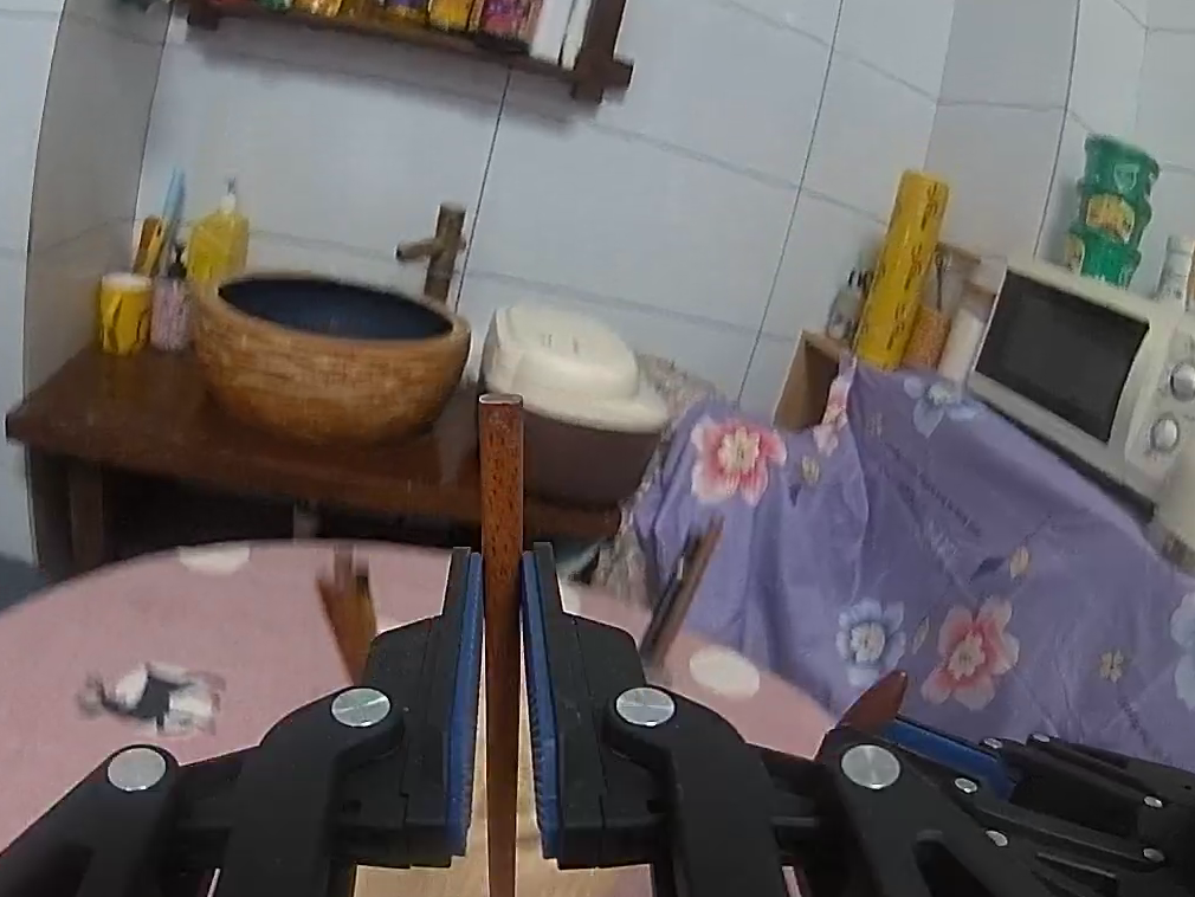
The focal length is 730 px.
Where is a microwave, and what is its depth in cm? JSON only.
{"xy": [1108, 375], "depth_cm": 76.2}
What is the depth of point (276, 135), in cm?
113.6
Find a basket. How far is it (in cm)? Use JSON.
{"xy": [294, 381], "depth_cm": 83.6}
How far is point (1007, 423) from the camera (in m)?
0.910
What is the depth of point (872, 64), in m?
1.236
